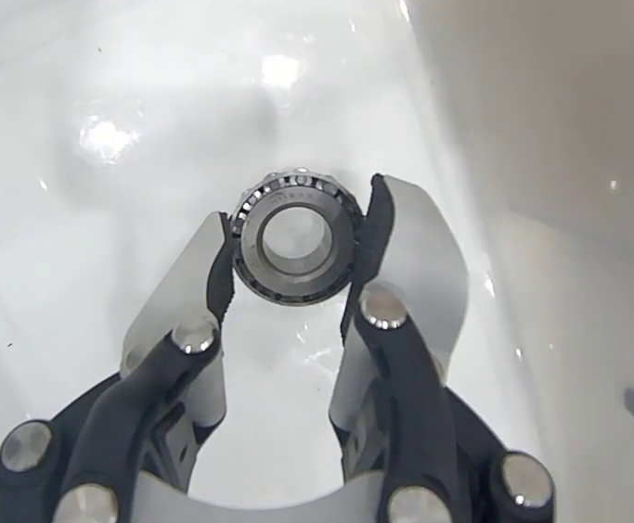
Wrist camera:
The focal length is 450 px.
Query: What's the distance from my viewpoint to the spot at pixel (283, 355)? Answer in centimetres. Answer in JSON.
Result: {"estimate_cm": 15.9}
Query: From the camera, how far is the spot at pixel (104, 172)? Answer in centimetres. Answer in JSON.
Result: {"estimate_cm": 13.0}
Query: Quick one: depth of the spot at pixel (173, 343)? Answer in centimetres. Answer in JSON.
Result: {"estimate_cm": 8.3}
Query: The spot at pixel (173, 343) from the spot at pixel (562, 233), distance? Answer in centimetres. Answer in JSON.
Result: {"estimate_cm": 9.7}
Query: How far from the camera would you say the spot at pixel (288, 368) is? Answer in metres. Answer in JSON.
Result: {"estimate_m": 0.161}
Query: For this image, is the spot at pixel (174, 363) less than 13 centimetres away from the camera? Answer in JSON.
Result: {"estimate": true}
